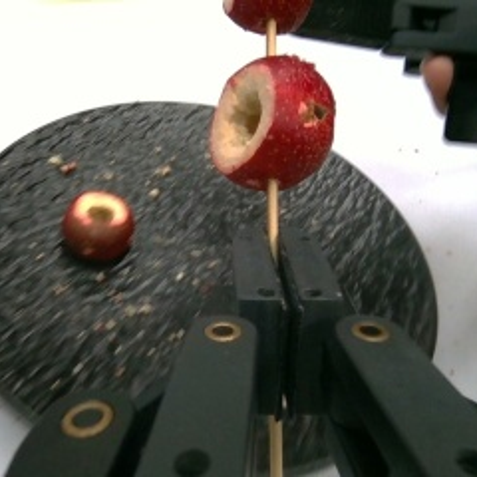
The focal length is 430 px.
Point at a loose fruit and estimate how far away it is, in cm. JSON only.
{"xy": [98, 227], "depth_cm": 17.4}
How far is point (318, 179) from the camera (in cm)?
24.6
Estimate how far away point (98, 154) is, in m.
0.23
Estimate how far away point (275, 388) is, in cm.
7.9
